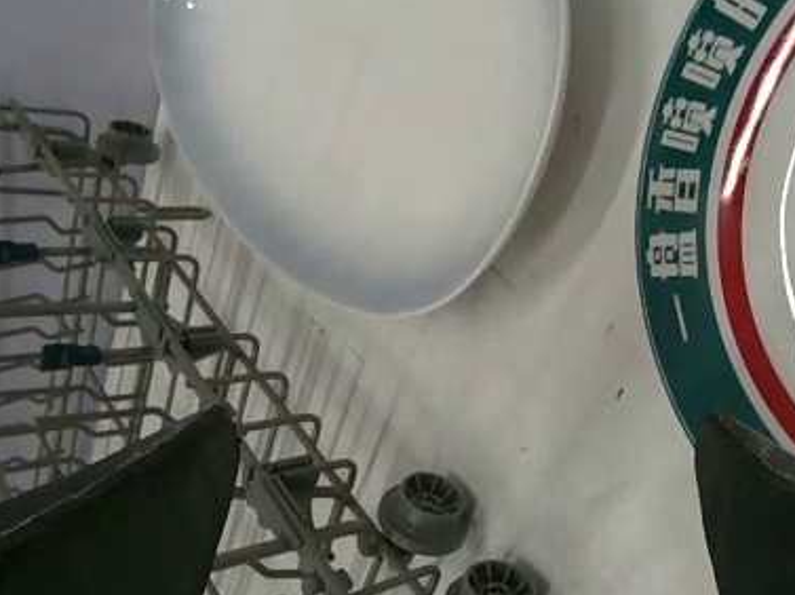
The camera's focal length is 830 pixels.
The large white oval plate at pixel (361, 11) lies to the gripper's left.
In the gripper's forward direction, the gap from the tips to the large white oval plate at pixel (361, 11) measures 25.4 centimeters.
